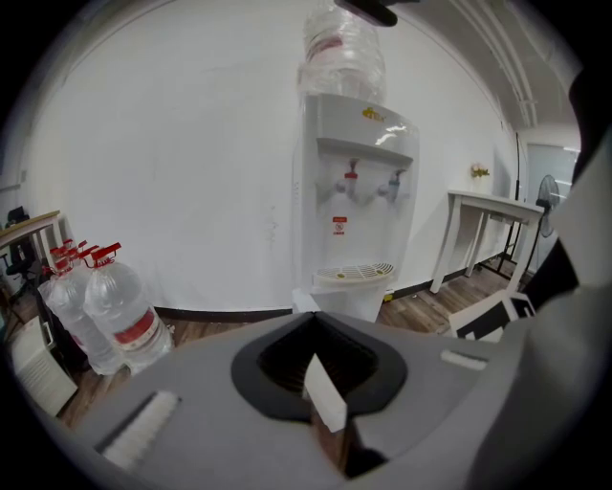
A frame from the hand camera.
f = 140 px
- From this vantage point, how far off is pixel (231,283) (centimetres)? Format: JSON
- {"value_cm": 58.6}
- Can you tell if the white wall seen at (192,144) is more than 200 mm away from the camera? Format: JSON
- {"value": true}
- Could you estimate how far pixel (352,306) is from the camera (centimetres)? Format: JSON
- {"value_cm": 44.5}
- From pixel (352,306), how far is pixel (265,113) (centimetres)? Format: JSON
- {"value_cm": 74.3}
